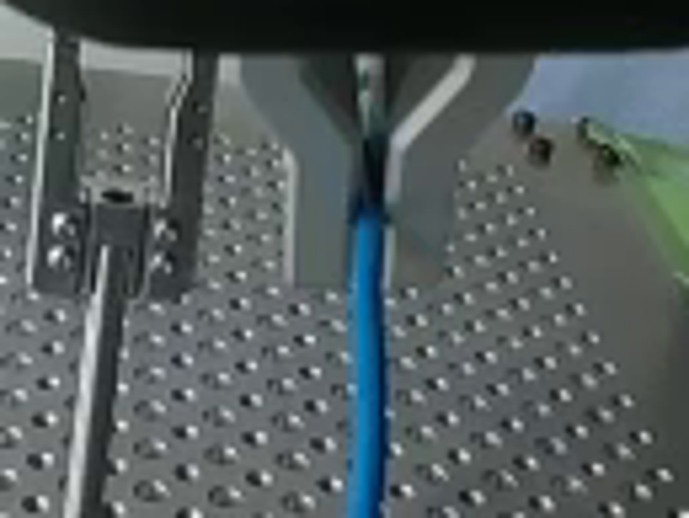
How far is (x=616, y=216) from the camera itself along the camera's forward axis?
2.149ft

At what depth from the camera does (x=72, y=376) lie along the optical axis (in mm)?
477

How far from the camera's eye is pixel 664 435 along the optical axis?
507 mm

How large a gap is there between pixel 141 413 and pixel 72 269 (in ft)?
0.56

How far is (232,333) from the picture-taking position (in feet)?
1.69

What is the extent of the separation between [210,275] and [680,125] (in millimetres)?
430

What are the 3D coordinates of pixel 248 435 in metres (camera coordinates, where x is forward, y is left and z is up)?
(0.467, 0.028, -0.051)

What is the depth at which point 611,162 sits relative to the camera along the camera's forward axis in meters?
0.71

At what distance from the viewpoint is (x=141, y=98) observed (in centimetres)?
68.5

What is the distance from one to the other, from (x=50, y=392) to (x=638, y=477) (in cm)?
17.2

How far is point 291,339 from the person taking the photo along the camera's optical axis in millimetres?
520

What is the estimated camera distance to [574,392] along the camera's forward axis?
52.0 cm

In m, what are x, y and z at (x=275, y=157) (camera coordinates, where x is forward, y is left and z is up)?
(0.654, 0.028, 0.041)

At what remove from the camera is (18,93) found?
66.8cm

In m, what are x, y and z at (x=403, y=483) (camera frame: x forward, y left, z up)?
(0.458, -0.016, -0.063)
